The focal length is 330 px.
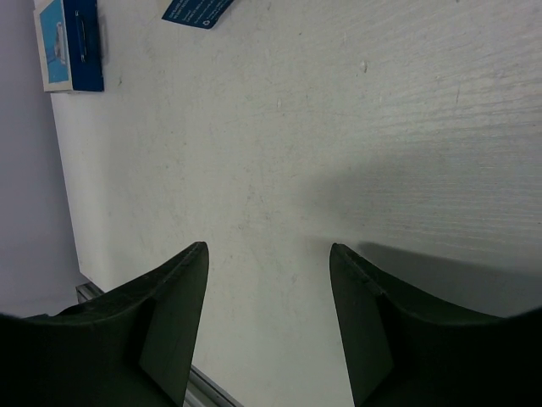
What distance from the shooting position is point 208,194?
252 mm

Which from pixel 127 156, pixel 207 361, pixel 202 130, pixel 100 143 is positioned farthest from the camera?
pixel 100 143

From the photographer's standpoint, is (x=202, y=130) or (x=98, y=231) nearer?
(x=202, y=130)

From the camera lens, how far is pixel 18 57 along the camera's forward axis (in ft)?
2.14

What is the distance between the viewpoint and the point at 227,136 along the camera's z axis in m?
0.22

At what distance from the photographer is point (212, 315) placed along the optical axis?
0.911 ft

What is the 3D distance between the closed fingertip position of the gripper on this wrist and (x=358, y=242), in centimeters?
4.5

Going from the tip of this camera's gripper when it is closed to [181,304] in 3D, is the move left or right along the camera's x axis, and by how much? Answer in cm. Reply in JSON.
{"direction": "left", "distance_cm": 2.5}

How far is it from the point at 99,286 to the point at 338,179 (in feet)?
1.83

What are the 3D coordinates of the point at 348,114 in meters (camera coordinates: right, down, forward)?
(0.036, -0.040, 0.150)

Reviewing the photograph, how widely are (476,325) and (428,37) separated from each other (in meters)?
0.11

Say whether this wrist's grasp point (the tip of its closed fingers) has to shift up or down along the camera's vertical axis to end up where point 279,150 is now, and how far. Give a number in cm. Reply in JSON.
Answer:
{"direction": "up", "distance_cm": 4.8}

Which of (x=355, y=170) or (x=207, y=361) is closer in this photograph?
(x=355, y=170)

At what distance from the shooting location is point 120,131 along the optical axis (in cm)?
37.8

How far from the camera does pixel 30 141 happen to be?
0.67 metres

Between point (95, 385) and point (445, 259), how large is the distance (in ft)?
0.39

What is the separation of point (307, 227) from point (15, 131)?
0.72 meters

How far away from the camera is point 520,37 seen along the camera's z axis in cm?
10.0

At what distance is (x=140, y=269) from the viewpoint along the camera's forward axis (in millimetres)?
398

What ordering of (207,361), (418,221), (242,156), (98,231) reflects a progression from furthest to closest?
(98,231) → (207,361) → (242,156) → (418,221)

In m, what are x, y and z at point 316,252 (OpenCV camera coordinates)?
(0.025, 0.026, 0.177)

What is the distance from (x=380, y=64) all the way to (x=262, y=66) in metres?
0.07

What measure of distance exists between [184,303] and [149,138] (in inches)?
9.69

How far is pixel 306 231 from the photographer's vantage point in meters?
0.18

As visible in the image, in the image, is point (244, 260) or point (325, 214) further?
point (244, 260)

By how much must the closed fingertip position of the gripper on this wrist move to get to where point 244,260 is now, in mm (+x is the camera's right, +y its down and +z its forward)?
(-14, 21, 80)

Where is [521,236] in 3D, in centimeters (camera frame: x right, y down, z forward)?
(8.2, 1.1, 10.7)
